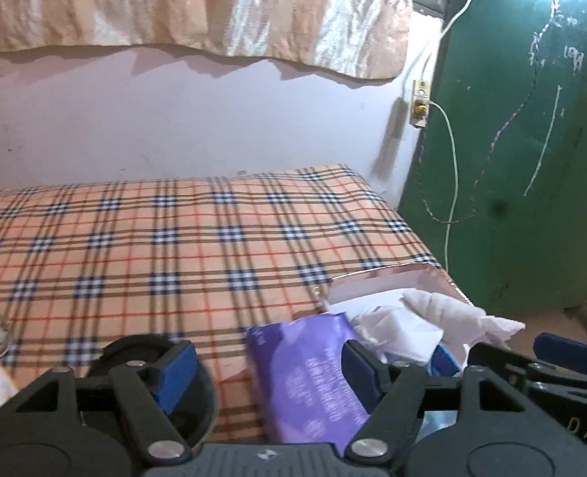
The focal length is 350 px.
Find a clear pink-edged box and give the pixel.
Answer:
(433, 277)

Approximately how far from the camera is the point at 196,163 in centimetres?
106.6

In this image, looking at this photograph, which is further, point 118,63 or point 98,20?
point 118,63

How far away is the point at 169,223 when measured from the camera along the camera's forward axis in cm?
50.3

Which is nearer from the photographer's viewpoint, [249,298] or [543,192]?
[249,298]

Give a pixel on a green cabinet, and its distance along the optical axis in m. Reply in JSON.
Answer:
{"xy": [525, 161], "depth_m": 0.728}

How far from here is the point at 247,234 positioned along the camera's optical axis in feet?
1.690

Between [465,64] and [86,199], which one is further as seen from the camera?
[465,64]

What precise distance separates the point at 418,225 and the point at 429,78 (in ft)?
1.792

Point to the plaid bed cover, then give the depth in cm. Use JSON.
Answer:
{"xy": [156, 249], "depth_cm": 45.2}

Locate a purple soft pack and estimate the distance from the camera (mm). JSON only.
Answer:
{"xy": [308, 383], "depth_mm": 243}

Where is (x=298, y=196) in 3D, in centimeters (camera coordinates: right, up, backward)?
(0.9, 7.8, -63.7)

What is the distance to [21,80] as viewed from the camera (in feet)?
2.360

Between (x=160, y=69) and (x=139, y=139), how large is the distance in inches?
9.04

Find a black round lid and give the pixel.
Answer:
(200, 403)

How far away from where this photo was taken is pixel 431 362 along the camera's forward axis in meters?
0.309

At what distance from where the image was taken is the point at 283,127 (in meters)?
1.076

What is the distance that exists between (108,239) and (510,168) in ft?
3.071

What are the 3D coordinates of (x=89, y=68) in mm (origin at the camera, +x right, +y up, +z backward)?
(-582, 516, -789)

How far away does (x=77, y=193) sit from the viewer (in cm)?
53.4

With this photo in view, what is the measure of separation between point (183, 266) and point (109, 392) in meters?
0.368

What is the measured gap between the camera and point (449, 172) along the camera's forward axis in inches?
40.96
